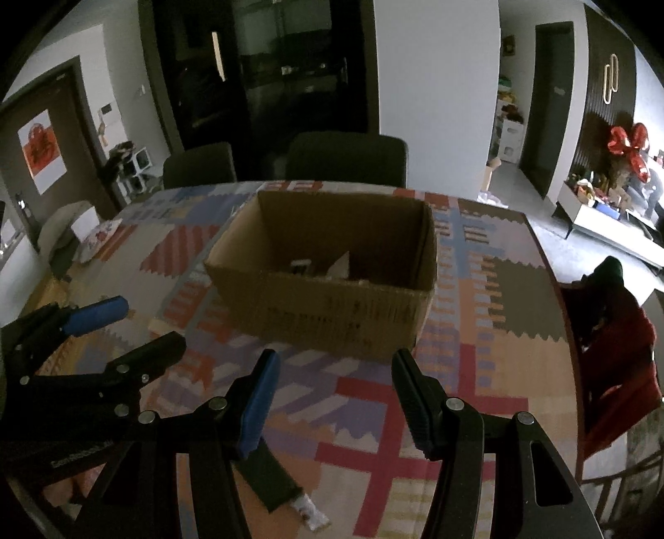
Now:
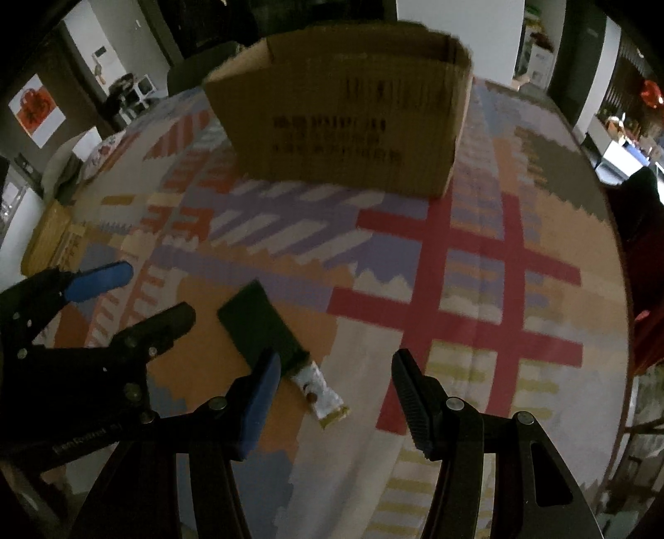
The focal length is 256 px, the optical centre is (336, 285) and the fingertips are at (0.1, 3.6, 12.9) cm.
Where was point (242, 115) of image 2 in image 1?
[240, 297]
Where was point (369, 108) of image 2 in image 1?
[348, 315]
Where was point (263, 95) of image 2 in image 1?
[258, 291]
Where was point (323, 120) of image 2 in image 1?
[308, 317]
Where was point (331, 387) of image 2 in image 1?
[319, 510]
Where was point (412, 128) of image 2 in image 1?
[382, 329]
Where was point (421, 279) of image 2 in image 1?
[385, 435]
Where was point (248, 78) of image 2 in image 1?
[245, 275]
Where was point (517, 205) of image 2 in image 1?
[473, 355]
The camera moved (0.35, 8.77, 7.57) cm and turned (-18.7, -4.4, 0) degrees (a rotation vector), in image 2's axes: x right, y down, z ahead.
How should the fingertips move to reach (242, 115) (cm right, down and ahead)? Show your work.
Match in image 1: (240, 297)
Lens distortion: too large to triangulate
Depth by eye ≈ 19.4 cm
Right of the camera ≈ -9.0 cm
Down from the camera ≈ -16.4 cm
Offset = (right, down, depth) - fingertips = (-9.0, -16.4, 19.4) - (0.1, 3.6, 12.9) = (-9.1, -20.0, 6.5) cm
Would the fingertips close on that exact spot? no
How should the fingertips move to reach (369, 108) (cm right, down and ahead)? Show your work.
Match in image 1: (348, 315)
Lens distortion: too large to triangulate
Depth by eye ≈ 16.4 cm
Right of the camera ≈ 2.6 cm
Down from the camera ≈ -13.9 cm
Offset = (right, down, depth) - fingertips = (2.6, -13.9, 16.4) - (0.1, 3.6, 12.9) = (2.5, -17.5, 3.5) cm
Would the fingertips close on that exact spot? no
